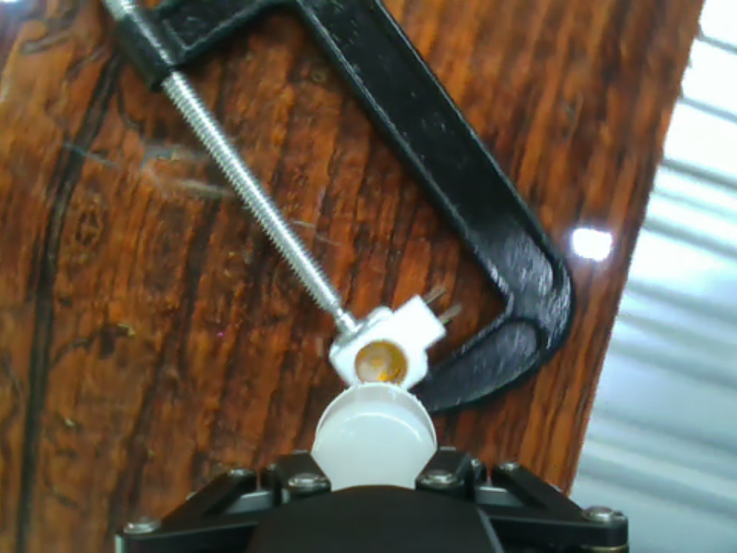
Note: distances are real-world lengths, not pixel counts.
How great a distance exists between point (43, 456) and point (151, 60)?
9.32 inches

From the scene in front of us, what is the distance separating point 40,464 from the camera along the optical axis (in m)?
0.41

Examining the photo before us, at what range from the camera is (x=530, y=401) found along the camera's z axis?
0.42m

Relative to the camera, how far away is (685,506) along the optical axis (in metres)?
0.43

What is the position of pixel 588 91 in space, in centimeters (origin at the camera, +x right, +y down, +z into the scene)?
(13.1, -11.0, 41.0)

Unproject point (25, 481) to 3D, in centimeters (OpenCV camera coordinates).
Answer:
(-20.1, 12.0, 41.6)

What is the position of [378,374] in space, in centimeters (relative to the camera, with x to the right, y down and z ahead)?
(0.6, 5.4, 38.5)

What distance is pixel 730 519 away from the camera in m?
0.43

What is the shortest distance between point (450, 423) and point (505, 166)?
0.518ft

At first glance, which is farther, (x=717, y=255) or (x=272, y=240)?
(x=717, y=255)

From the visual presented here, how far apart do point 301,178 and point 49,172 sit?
0.14 metres

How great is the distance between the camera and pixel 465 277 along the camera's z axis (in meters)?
0.41

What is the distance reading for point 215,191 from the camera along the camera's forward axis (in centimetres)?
40.7

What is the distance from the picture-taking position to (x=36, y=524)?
1.371 ft

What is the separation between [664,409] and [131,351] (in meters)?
0.32

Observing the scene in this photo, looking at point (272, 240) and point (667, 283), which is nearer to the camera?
point (272, 240)

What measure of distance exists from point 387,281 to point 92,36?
0.721 feet

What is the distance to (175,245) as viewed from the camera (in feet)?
1.34

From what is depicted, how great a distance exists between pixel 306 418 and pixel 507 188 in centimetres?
18.1

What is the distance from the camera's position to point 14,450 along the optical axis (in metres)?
0.41
